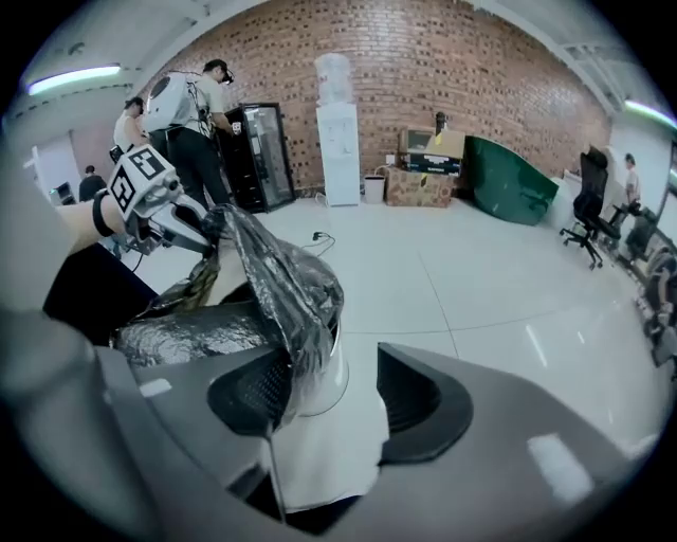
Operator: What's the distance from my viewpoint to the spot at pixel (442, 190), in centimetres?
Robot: 121.8
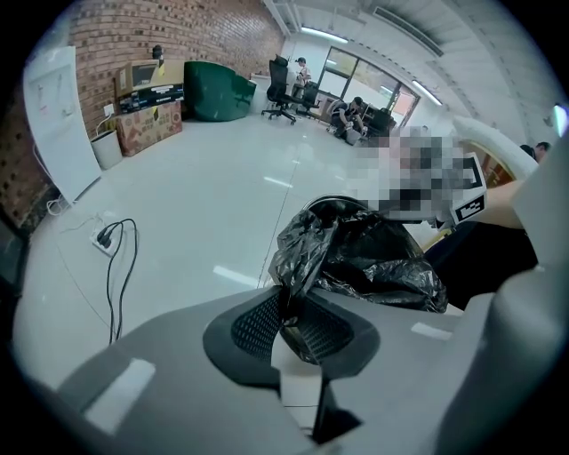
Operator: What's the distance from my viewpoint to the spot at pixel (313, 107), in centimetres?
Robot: 334.9
